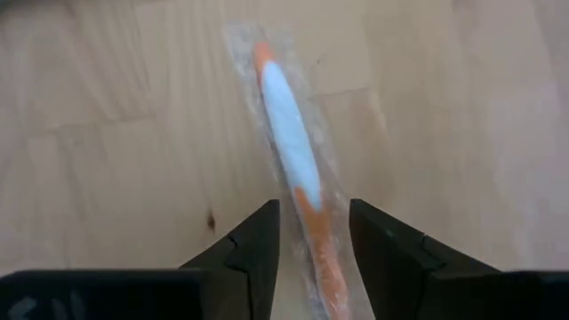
- What's the distance from my viewpoint to the spot at [327, 102]?
1) 12.3 cm
2) 8.6 cm
3) 5.9 cm
4) 4.1 cm
- 1)
- what depth is the spot at [237, 156] at
1) 11.6 cm
2) 24.7 cm
3) 5.4 cm
- 1)
- Estimate the distance between the camera and the spot at [172, 28].
1) 6.3 cm
2) 11.6 cm
- 2)
- What is the depth value of the spot at [132, 20]?
1) 4.7 cm
2) 7.3 cm
3) 11.4 cm
4) 3.0 cm
- 3)
- Which is at less depth: the spot at [417, 244] or the spot at [332, 212]?
1) the spot at [332, 212]
2) the spot at [417, 244]
- 2)
- From where this photo was taken, how far away is the wrapped brush at [289, 151]?
1) 3.3 cm
2) 11.6 cm
3) 21.5 cm
4) 6.2 cm
- 2)
- how far away is the spot at [181, 160] from the camera in this shot
1) 11.2 cm
2) 16.7 cm
3) 25.0 cm
4) 7.5 cm
- 1)
